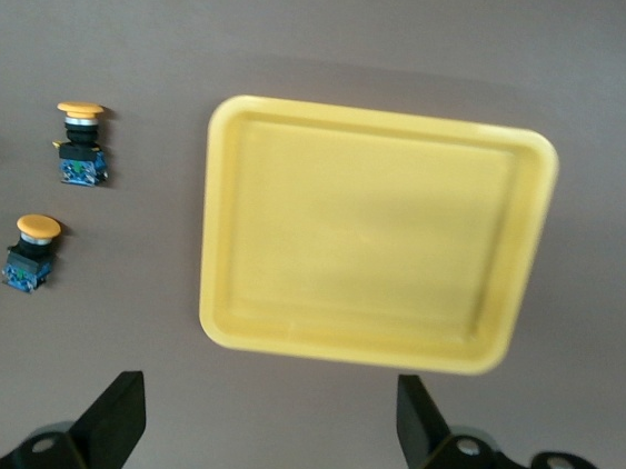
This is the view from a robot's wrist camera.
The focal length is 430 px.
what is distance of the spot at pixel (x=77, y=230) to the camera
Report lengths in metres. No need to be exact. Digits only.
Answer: 0.46
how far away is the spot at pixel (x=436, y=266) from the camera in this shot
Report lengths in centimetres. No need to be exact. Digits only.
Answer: 47
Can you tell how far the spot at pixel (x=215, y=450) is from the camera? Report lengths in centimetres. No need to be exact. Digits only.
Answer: 54
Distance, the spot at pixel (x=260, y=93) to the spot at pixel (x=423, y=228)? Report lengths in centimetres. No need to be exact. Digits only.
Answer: 22
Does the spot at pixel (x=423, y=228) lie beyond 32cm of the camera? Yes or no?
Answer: yes
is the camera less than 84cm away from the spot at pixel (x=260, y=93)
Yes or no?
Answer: yes
